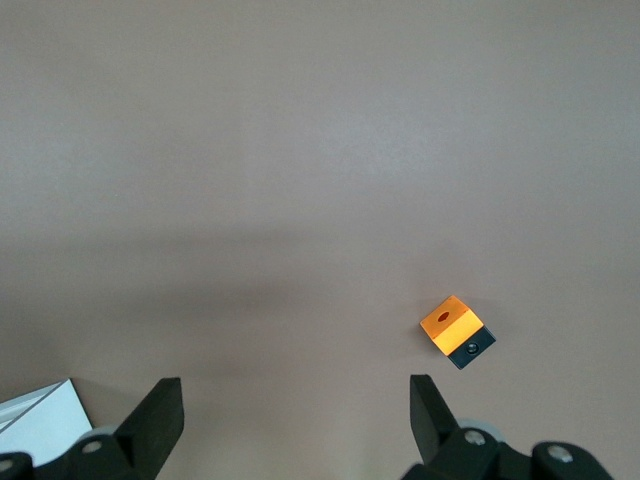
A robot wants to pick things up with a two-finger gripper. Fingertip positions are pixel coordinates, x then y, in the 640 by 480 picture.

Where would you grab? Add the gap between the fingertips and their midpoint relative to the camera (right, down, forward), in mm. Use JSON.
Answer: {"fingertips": [[435, 351], [480, 312]], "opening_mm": 90, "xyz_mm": [205, 138, 583]}

